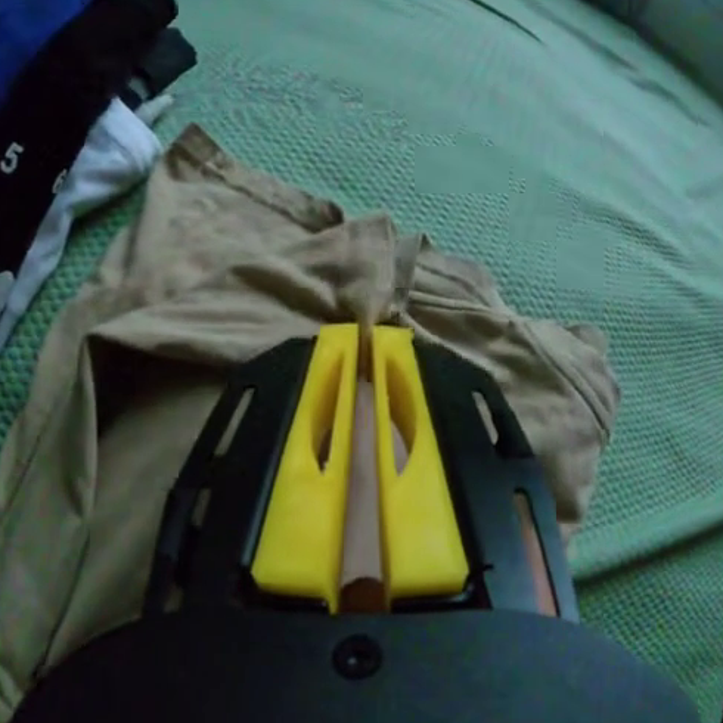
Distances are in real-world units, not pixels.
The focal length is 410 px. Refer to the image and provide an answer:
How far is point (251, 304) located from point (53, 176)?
11.5 centimetres

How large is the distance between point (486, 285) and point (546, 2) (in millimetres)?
795

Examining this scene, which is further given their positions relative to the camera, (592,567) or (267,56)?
(267,56)

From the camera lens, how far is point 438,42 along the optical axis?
0.374 meters

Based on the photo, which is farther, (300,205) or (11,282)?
(300,205)

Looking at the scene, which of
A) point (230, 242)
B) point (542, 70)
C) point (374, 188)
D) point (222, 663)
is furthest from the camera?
point (542, 70)

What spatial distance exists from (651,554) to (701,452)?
0.387ft

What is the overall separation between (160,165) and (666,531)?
1.352ft

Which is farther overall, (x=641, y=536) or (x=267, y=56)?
(x=267, y=56)

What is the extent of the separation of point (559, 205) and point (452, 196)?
0.114m

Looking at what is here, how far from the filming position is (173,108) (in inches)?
9.87

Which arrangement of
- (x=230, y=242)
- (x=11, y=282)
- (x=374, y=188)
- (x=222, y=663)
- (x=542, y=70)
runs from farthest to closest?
(x=542, y=70) → (x=374, y=188) → (x=230, y=242) → (x=11, y=282) → (x=222, y=663)

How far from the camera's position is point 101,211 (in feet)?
0.686

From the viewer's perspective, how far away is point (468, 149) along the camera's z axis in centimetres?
31.0

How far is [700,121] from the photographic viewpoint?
61.5 cm

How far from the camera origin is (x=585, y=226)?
322 mm

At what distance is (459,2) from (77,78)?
1.853ft

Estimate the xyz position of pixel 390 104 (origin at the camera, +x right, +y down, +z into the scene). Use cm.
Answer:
(2.3, -21.5, 30.5)

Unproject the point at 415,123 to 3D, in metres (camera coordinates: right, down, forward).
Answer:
(0.044, -0.196, 0.304)

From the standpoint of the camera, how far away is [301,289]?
19.8 centimetres

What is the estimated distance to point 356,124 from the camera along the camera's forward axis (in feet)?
0.934

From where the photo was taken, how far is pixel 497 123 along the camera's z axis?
33.8cm

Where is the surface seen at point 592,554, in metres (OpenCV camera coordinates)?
(0.143, 0.121, 0.218)
